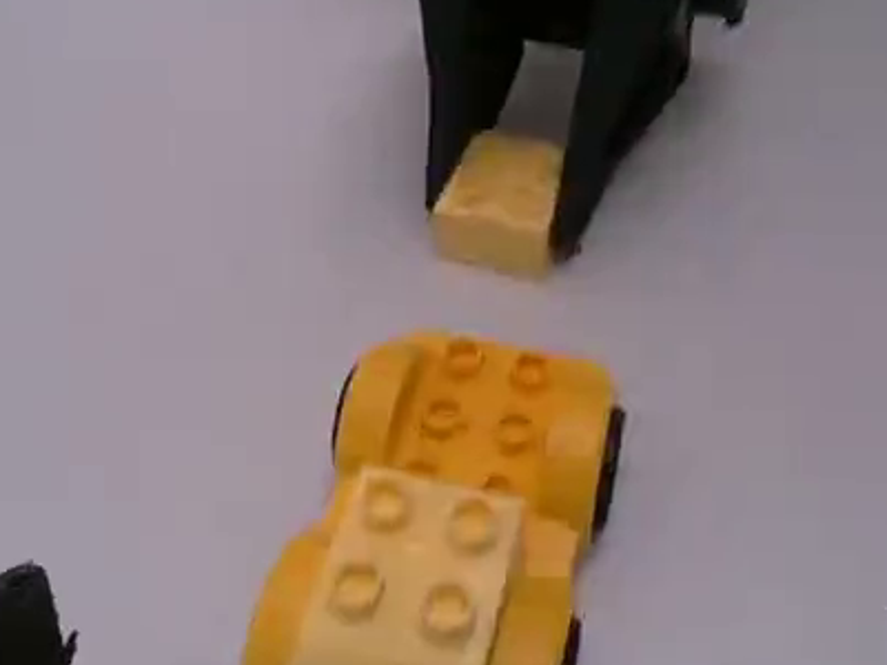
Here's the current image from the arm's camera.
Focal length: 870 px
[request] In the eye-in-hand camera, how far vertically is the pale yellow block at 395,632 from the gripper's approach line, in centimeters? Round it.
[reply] Down by 4 centimeters.
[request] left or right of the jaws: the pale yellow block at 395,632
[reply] Left.
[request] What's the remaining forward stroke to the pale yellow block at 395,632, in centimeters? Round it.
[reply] 4 centimeters.
